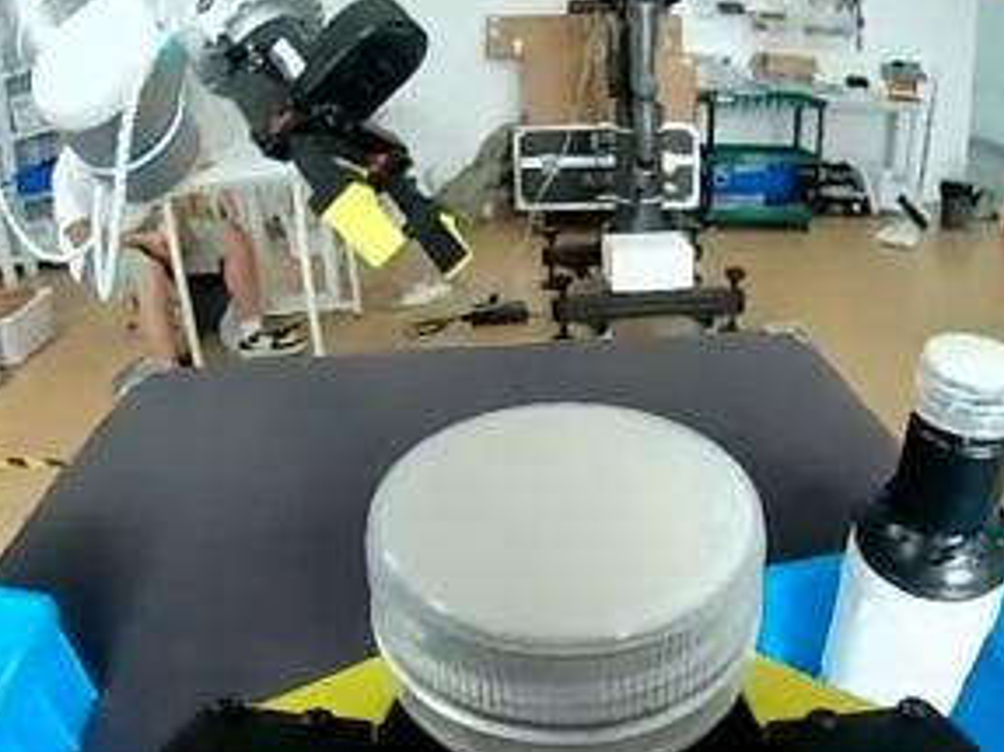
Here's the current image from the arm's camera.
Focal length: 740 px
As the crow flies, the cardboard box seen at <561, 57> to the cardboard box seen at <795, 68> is 147.9 centimeters.
